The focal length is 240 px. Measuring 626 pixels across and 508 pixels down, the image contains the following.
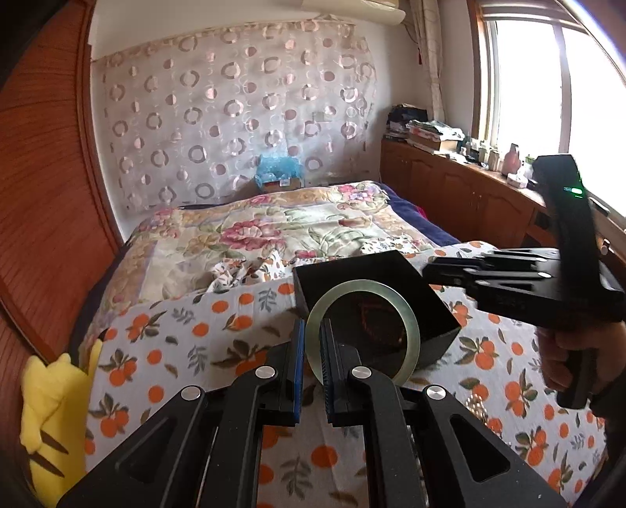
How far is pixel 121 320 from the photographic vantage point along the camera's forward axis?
9.99 inches

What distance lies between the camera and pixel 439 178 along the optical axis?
4.802 feet

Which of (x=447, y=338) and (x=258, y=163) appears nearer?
(x=447, y=338)

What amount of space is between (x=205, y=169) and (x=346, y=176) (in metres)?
1.222

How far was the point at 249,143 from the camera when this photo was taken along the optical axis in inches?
67.00

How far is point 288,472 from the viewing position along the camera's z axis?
137mm

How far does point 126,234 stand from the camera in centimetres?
170.0

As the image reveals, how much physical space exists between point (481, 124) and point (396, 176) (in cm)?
93.1

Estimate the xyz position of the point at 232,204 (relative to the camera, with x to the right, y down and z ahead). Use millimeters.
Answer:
(-443, -345, 1262)

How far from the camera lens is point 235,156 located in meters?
1.717

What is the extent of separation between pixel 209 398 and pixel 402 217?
47.20 inches

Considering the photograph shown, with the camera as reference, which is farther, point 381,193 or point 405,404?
point 381,193

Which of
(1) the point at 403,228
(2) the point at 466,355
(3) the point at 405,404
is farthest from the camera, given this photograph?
(1) the point at 403,228

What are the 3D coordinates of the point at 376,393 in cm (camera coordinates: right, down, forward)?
(2.1, 4.1, 6.9)

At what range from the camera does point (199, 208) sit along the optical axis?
123.4cm

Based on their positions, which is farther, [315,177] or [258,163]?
[315,177]

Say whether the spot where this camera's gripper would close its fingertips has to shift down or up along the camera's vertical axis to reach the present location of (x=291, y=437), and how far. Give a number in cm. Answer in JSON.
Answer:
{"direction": "down", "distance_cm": 10.8}

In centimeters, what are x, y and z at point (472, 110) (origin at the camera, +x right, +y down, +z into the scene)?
(126.7, -123.1, 128.9)

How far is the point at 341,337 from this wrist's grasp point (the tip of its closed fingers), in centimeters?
12.1

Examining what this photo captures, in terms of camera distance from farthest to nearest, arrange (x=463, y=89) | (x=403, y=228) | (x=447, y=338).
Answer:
(x=463, y=89)
(x=403, y=228)
(x=447, y=338)

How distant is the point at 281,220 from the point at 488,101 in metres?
1.885

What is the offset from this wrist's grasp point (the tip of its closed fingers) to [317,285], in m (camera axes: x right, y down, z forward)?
(0.006, -0.013, 0.133)

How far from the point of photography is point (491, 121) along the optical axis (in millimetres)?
1259

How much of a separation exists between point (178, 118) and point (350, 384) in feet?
6.636

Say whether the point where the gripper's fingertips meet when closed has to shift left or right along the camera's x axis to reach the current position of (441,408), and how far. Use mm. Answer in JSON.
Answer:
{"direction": "right", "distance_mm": 39}

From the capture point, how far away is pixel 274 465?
141 millimetres

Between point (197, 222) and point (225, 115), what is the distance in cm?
100.3
